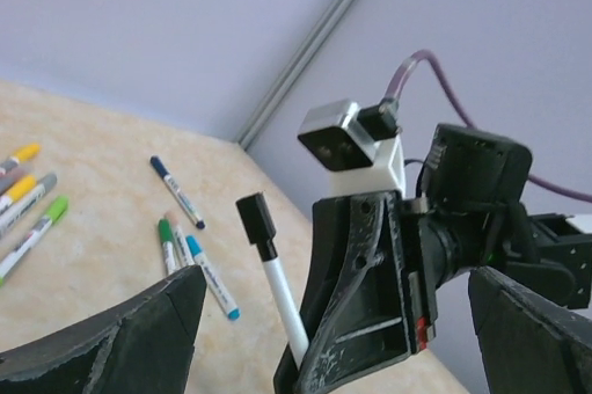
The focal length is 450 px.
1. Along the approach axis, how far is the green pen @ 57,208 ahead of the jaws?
It's 19.6 centimetres.
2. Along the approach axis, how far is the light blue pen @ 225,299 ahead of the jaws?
It's 16.6 centimetres.
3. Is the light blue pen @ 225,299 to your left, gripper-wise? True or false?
true
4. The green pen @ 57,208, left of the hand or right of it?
I'm going with left.
